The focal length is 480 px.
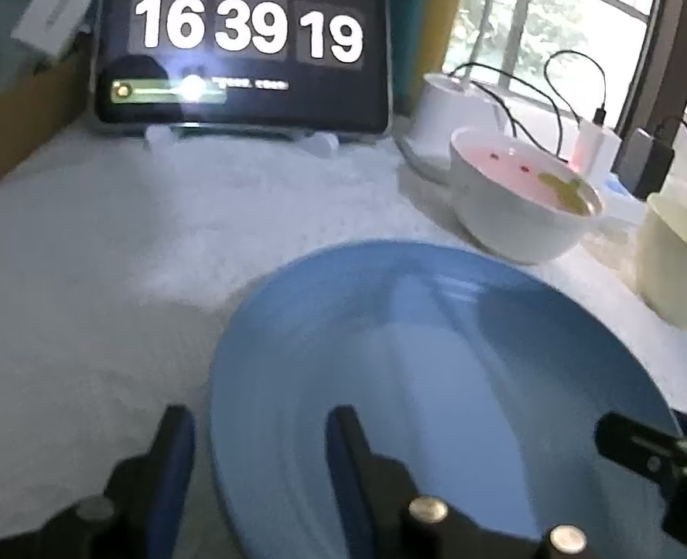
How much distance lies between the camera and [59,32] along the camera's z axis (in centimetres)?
23.7

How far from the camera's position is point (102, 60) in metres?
0.305

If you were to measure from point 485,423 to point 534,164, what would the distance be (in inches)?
9.75

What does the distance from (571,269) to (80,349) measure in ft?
1.076

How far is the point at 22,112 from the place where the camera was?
25.4 centimetres

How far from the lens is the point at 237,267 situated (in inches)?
9.56

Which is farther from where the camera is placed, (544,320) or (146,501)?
(544,320)

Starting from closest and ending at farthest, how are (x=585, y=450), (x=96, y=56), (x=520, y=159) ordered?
(x=585, y=450), (x=96, y=56), (x=520, y=159)

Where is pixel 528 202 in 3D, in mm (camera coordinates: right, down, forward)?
(111, -46, 266)

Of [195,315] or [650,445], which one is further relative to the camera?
[195,315]

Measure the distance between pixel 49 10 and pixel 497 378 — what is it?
1.106ft

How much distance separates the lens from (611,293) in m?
0.322

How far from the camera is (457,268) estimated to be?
0.761 ft

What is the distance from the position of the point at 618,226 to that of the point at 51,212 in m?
0.496

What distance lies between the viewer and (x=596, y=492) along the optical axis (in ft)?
0.528

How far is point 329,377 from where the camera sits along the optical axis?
7.06 inches

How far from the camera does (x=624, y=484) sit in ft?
0.517

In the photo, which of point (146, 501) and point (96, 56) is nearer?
point (146, 501)

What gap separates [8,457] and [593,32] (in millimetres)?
2460

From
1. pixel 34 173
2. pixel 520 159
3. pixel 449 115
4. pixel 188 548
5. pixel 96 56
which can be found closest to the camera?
pixel 188 548

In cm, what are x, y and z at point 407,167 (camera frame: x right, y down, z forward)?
(5.6, -9.5, 39.7)

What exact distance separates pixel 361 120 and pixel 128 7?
0.713ft

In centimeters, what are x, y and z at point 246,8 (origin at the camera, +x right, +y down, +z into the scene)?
(-7.0, -22.5, 34.1)
